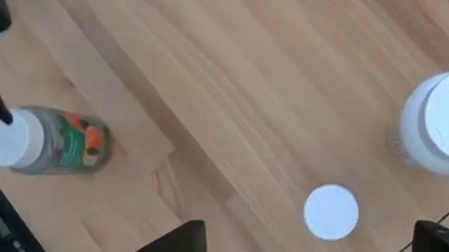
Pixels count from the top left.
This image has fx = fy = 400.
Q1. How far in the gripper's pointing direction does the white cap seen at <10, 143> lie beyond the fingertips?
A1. Along the gripper's pointing direction, the white cap seen at <10, 143> lies ahead of the fingertips by 22.5 centimetres.

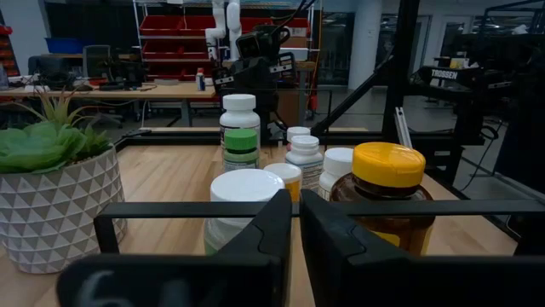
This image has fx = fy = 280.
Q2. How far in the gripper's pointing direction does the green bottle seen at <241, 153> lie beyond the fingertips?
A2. Along the gripper's pointing direction, the green bottle seen at <241, 153> lies ahead of the fingertips by 23.8 centimetres.

